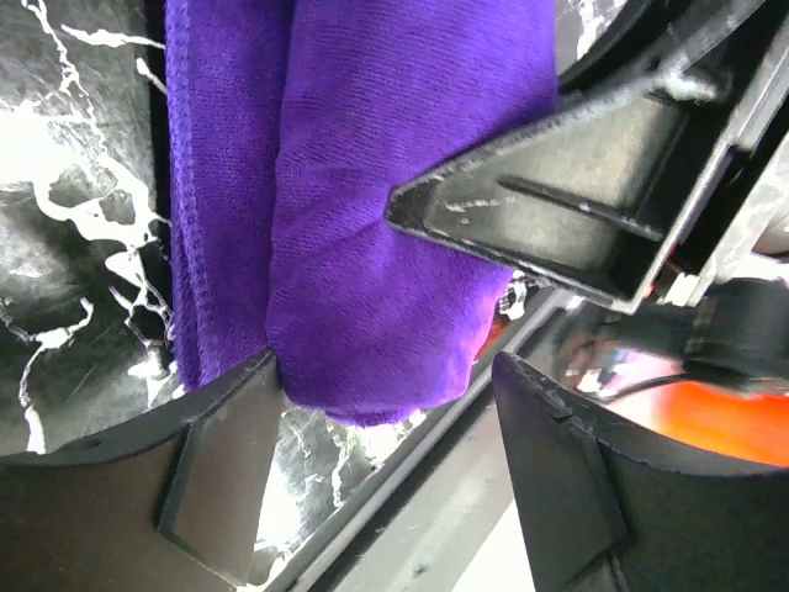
remaining gripper advance to the purple towel seen at (376,326)	0.6 cm
the purple towel seen at (376,326) left-right offset relative to the gripper	Left: 0.4 cm
